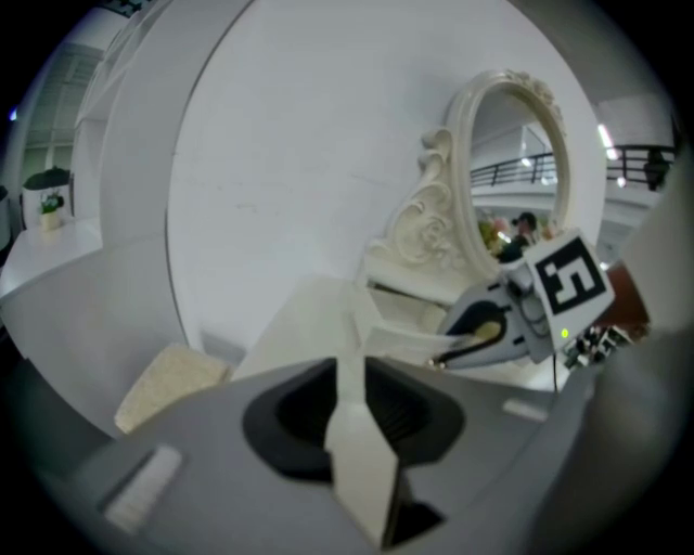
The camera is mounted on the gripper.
**From this vantage point, how far off is the spot at pixel x=341, y=158 in mm? Answer in JSON.**
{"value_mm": 322}

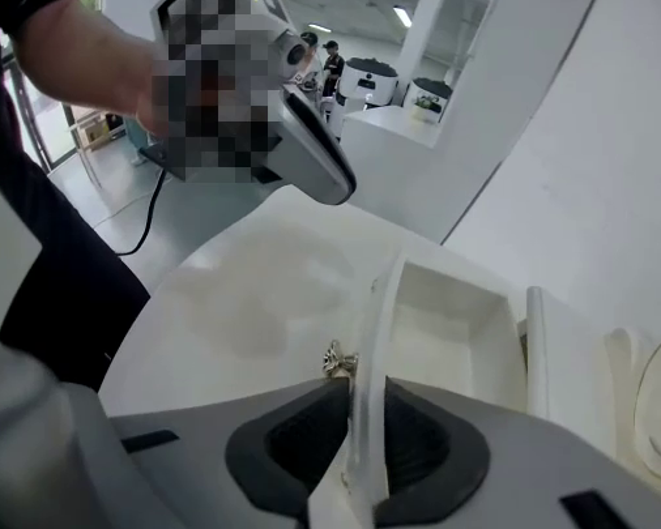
**From this vantage point, how far off is the spot at pixel x=529, y=367 in mm? Answer in JSON.**
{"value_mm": 69}

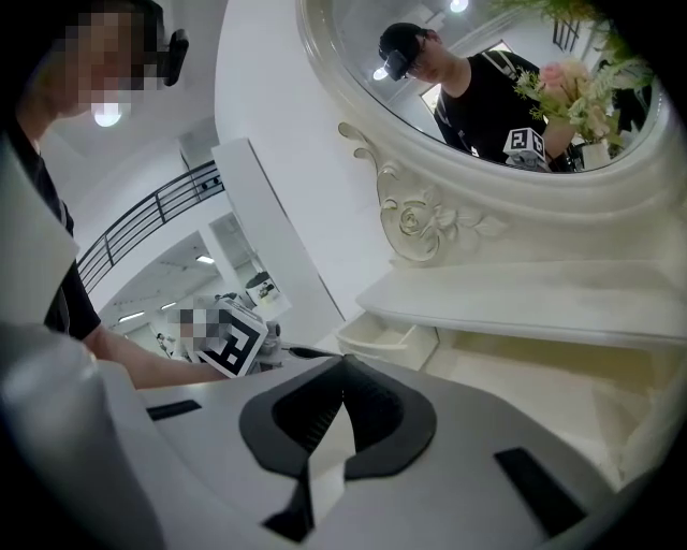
**From this vantage point, how far off is the spot at pixel x=391, y=334 in mm? Answer in JSON.**
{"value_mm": 299}

